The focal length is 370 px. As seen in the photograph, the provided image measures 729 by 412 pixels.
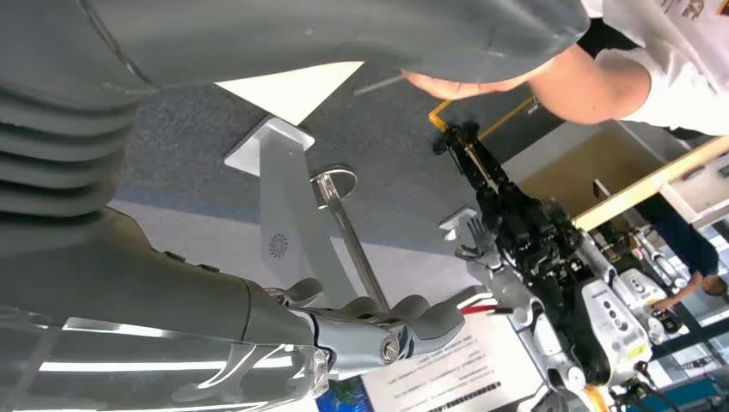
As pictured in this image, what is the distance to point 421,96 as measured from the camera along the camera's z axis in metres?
1.83
